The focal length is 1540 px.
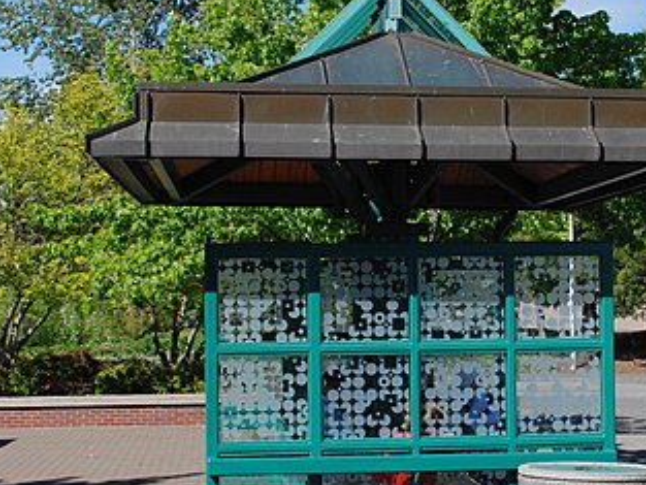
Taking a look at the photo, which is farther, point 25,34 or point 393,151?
point 25,34

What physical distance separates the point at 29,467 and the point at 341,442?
10.7 metres

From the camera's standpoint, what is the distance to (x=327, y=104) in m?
8.74

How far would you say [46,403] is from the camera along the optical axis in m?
25.7

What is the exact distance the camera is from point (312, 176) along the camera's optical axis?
12.3 metres

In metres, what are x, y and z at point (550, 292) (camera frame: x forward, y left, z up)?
(9.73, -1.44, -0.32)

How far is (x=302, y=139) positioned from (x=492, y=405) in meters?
2.29

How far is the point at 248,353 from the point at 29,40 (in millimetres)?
59732

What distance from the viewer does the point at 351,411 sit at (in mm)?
9658

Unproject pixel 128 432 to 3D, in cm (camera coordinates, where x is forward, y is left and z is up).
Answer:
(2479, 306, -301)

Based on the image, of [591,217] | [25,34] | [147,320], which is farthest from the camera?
[25,34]

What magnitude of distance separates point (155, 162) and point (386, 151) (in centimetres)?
145

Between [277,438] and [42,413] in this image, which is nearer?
[277,438]

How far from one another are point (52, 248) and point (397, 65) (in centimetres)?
1805

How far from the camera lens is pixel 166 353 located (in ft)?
117

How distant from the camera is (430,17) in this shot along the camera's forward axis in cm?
1206

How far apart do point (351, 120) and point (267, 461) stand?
2.25 meters

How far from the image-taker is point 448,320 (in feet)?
31.7

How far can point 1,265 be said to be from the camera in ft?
96.8

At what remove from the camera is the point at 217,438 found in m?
9.52

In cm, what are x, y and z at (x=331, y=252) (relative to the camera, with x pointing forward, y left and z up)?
(965, -5, -6)

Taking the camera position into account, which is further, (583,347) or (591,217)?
(591,217)

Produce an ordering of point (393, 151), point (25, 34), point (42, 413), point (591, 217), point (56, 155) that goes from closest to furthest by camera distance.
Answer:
1. point (393, 151)
2. point (591, 217)
3. point (42, 413)
4. point (56, 155)
5. point (25, 34)
